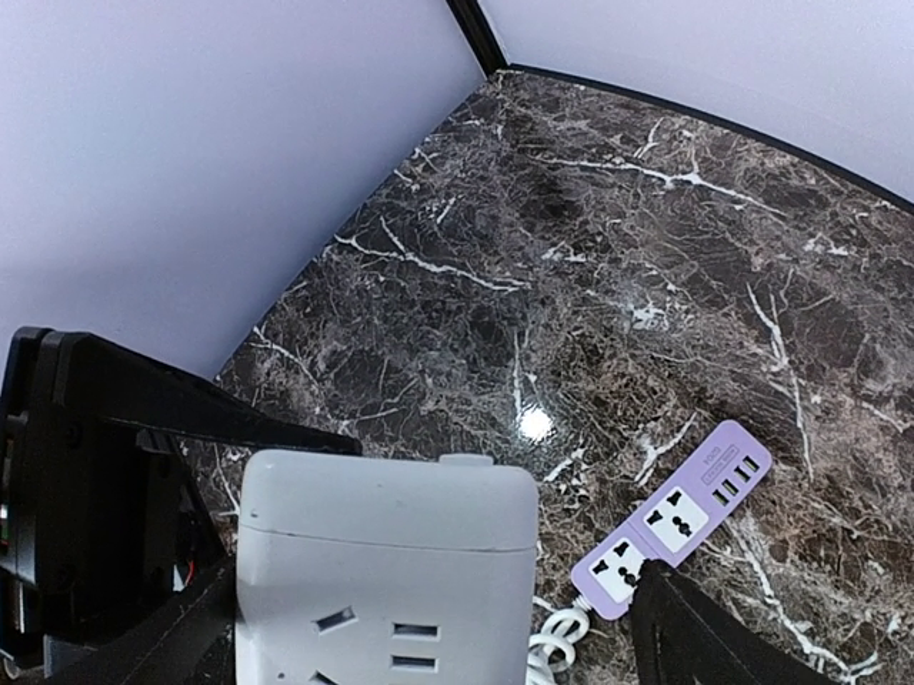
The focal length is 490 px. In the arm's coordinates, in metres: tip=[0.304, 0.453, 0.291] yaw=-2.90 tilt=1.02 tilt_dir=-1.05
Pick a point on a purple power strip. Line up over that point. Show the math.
Purple power strip: at (729, 464)
Spot straight below the gripper: (445, 592)
Offset right in the image ~ 0.098 m
Offset up in the image ~ 0.068 m
Image right, in the arm's axes = (cos(yaw), sin(yaw)) = (cos(-2.90), sin(-2.90)) = (-0.971, -0.239)
Image up, in the arm's axes = (-sin(yaw), cos(yaw)) = (0.239, -0.971)
Move = offset right * image right + offset up * image up = 0.098 * (-0.971, -0.239) + 0.068 * (0.239, -0.971) = (-0.079, -0.089) m
Goal = tip + move = (0.304, 0.453) + (-0.079, -0.089) = (0.225, 0.364) m
Length of the move = sqrt((-0.079)**2 + (-0.089)**2) = 0.119 m
Lined up to begin with (within 0.02 m)? 0.119 >= 0.02, so no
